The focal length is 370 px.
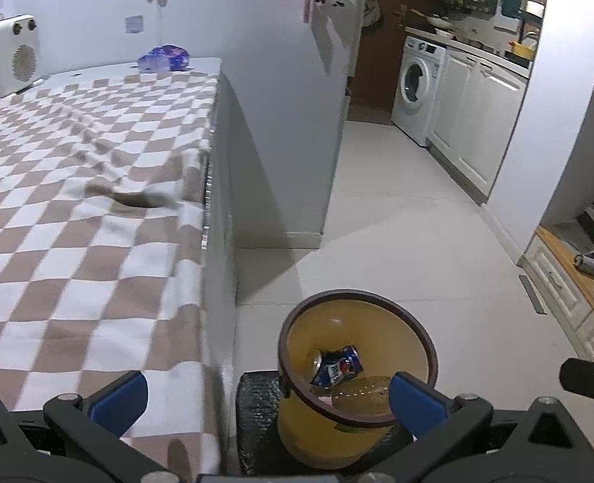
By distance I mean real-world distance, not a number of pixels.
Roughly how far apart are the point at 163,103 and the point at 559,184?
1.675 metres

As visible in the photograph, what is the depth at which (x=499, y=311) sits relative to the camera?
138.3cm

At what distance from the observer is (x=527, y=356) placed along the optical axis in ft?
3.948

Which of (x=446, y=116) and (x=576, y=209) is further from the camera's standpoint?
(x=446, y=116)

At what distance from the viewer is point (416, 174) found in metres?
2.307

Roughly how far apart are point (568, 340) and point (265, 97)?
1.604m

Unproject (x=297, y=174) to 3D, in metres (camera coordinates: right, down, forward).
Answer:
(0.003, -0.248, 1.341)

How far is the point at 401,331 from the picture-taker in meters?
0.602

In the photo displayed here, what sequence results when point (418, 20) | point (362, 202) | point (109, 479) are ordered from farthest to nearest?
point (418, 20), point (362, 202), point (109, 479)

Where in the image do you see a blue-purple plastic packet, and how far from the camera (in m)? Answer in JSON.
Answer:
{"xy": [164, 57], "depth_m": 0.766}

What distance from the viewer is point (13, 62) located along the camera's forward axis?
680mm

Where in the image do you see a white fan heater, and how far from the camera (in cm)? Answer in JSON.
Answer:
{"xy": [4, 56], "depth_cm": 63.5}

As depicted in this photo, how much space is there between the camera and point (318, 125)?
1234 mm

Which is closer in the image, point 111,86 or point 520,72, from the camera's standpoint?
point 111,86

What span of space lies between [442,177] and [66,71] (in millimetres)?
2215

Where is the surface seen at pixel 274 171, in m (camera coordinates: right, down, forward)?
(-0.078, -0.254, 1.318)

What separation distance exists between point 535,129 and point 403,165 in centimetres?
100.6

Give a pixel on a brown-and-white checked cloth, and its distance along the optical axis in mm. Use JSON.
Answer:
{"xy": [24, 236], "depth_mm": 274}

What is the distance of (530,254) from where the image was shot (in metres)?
1.589

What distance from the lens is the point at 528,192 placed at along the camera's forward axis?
161.1 centimetres
